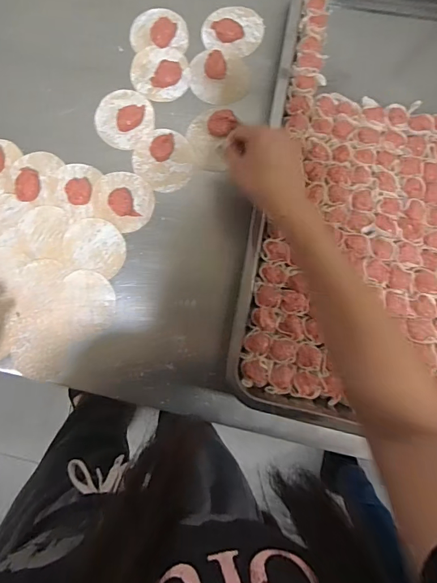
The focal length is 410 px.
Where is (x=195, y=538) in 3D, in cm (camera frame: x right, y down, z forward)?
(-1.6, 13.3, 25.8)

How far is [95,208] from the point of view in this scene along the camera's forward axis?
52.0 centimetres

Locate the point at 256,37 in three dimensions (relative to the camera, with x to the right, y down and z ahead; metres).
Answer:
(0.056, -0.359, 0.537)

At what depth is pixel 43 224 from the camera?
0.512 metres

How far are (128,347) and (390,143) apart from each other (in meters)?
0.419

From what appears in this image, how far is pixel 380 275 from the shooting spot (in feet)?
1.735

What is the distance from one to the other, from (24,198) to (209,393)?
345 millimetres

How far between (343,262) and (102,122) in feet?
1.194

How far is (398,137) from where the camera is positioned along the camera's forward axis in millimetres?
529

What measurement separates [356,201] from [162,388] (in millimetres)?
333

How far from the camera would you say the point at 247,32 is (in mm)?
536

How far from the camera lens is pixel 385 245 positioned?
0.527 metres

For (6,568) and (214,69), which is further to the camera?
(214,69)

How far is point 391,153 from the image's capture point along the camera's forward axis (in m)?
0.530

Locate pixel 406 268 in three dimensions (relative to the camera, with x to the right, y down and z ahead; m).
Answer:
(0.216, -0.035, 0.531)

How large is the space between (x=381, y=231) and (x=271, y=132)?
211 millimetres

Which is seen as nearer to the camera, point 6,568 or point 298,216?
point 6,568

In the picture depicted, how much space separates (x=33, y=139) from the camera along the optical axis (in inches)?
26.17

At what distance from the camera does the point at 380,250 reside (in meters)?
0.527

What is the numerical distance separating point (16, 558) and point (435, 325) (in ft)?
1.556

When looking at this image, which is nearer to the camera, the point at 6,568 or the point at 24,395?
the point at 6,568

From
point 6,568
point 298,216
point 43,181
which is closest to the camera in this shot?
point 6,568

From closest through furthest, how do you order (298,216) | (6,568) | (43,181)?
(6,568)
(298,216)
(43,181)
